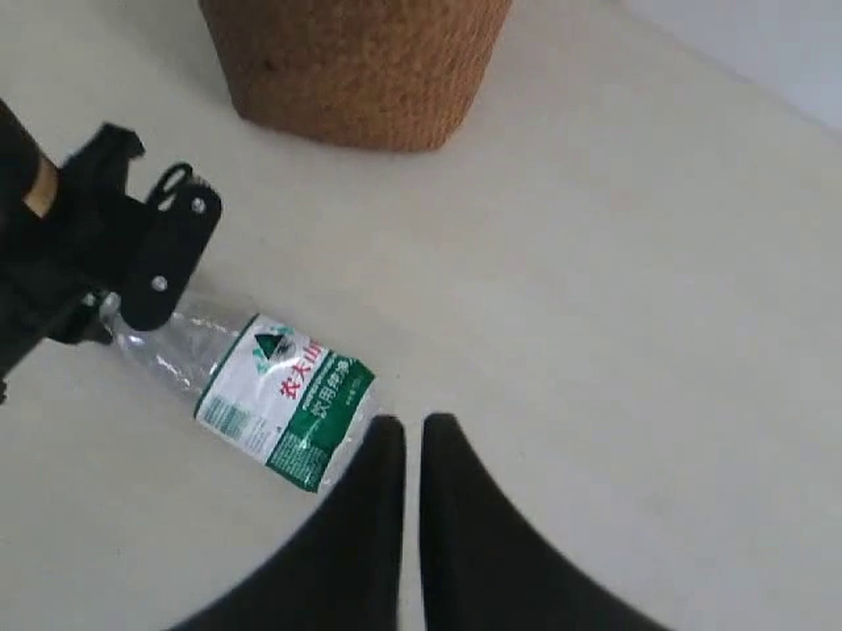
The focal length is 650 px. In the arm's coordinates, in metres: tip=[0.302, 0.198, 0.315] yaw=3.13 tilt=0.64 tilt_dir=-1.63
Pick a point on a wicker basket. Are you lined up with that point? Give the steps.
Wicker basket: pixel (358, 72)
Where the gripper would land if lowered vertically: (387, 469)
Offset right in the image ~ -0.026 m
Offset up in the image ~ 0.222 m
Image right, in the arm's axes = (cos(yaw), sin(yaw)) = (cos(3.13), sin(3.13)) = (-1.000, 0.012)
Image up, in the arm's axes = (-sin(yaw), cos(yaw)) = (-0.012, -1.000)
Move = offset right * image right + offset up * image up = -0.026 * (-1.000, 0.012) + 0.222 * (-0.012, -1.000) = (0.023, -0.222) m
Target = tip + move = (0.302, 0.198) + (0.023, -0.222) = (0.325, -0.024) m
Distance to move = sqrt(0.023**2 + (-0.222)**2) = 0.223 m
Lined up (within 0.02 m)? 0.223 >= 0.02, so no
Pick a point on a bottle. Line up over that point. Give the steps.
Bottle: pixel (294, 401)
Where the gripper would land if lowered vertically: (387, 469)
Offset right in the image ~ -0.058 m
Offset up in the image ~ 0.038 m
Image right, in the arm's axes = (cos(yaw), sin(yaw)) = (cos(3.13), sin(3.13)) = (-1.000, 0.012)
Image up, in the arm's axes = (-sin(yaw), cos(yaw)) = (-0.012, -1.000)
Move = offset right * image right + offset up * image up = -0.058 * (-1.000, 0.012) + 0.038 * (-0.012, -1.000) = (0.058, -0.039) m
Target = tip + move = (0.302, 0.198) + (0.058, -0.039) = (0.360, 0.159) m
Distance to move = sqrt(0.058**2 + (-0.039)**2) = 0.070 m
Lined up before the move (within 0.02 m)? 0.070 >= 0.02, so no
